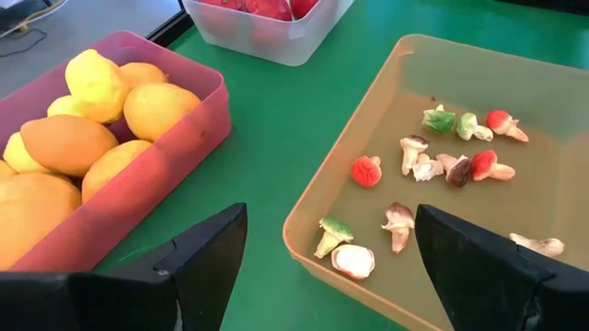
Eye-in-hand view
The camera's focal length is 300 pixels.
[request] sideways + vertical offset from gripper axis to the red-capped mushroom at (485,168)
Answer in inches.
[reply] right: 6.2 inches, then down: 1.4 inches
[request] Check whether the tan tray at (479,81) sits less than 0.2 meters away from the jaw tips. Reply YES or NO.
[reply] NO
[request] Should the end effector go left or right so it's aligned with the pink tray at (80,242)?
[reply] left
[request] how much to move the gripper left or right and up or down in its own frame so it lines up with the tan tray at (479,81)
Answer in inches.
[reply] right: 6.8 inches, then up: 1.4 inches
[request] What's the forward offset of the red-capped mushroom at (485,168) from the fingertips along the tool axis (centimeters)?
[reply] 15.1 centimeters
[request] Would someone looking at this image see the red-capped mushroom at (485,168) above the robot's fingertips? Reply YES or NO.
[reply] YES
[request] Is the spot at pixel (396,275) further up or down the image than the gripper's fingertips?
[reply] down
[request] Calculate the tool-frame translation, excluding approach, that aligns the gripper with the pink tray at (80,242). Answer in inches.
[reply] left: 7.2 inches, then down: 3.2 inches
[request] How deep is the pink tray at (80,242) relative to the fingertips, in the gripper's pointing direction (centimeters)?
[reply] 10.4 centimeters
